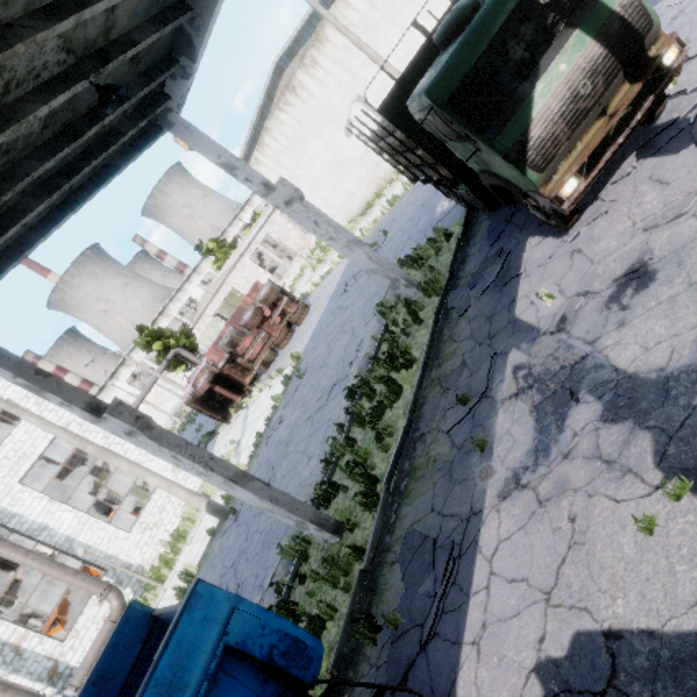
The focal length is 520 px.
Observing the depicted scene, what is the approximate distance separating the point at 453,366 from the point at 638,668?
256 inches

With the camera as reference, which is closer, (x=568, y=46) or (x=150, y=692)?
(x=150, y=692)

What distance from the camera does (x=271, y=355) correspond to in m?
30.6

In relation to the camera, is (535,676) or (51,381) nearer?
(535,676)

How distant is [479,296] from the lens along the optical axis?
36.4 feet

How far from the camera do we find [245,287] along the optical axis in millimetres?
45873

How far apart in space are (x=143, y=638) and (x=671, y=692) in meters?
5.53

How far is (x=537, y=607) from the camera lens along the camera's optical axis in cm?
551

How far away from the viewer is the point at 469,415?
28.8ft

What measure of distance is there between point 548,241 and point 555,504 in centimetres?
547

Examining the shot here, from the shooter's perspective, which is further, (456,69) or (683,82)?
(683,82)

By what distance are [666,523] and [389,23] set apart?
1045 inches

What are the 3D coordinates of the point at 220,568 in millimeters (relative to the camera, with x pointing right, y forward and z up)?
(-3693, 16463, -6500)

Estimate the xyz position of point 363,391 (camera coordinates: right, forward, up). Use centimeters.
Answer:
(48, 1405, -109)

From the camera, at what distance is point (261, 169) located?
112 feet

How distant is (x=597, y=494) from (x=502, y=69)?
7.54 metres

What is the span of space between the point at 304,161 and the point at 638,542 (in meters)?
31.2

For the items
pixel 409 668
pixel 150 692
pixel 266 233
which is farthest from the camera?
pixel 266 233

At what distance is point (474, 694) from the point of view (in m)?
5.64

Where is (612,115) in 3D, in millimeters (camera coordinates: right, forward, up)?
(3910, 7222, 3440)

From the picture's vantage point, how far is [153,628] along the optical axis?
21.7ft

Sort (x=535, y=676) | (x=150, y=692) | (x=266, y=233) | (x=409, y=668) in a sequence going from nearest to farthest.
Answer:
(x=150, y=692) < (x=535, y=676) < (x=409, y=668) < (x=266, y=233)

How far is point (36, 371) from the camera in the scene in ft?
30.4
